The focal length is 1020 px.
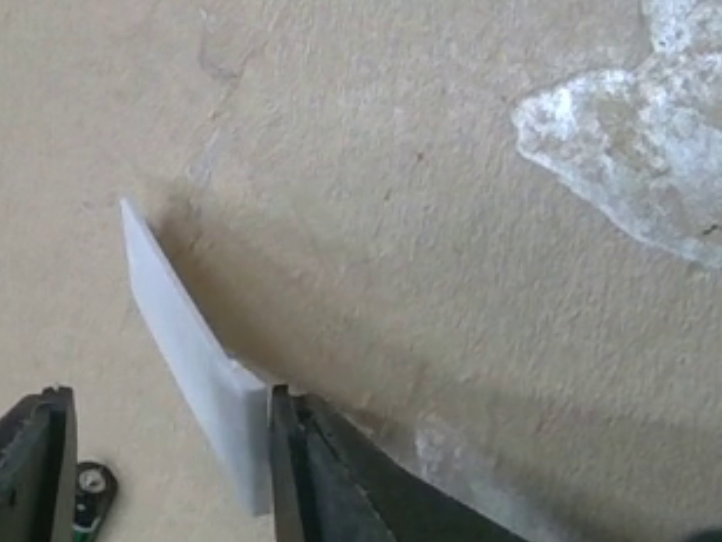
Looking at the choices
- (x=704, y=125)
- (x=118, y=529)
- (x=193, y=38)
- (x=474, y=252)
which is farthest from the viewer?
(x=118, y=529)

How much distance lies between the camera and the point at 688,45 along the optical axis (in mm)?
128

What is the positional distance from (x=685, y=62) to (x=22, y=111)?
0.148 metres

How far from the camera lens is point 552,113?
0.141 metres

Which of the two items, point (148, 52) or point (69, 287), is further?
point (69, 287)

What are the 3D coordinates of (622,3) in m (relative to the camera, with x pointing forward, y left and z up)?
(0.132, -0.032, 0.034)

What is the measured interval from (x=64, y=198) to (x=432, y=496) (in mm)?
138

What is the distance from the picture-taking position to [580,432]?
5.69 inches

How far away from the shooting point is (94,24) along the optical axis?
0.200 m

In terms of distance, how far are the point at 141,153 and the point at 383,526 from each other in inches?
4.85

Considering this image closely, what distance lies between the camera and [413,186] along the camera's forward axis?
15.6 centimetres

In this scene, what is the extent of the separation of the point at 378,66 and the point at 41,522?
8.2 cm

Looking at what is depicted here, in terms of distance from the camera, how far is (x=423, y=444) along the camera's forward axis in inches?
6.35

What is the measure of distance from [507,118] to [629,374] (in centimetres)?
3.7

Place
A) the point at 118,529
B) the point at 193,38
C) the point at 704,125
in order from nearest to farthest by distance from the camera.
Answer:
the point at 704,125, the point at 193,38, the point at 118,529

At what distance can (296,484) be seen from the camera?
0.137 meters

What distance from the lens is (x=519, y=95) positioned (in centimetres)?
14.3

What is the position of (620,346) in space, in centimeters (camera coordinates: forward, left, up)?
(13.9, -3.2, -0.9)

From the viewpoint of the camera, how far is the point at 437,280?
0.155 meters

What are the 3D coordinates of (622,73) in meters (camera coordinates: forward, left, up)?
(0.134, -0.032, 0.025)

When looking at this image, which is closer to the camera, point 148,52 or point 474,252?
point 474,252

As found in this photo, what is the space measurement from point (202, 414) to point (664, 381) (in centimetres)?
8.5
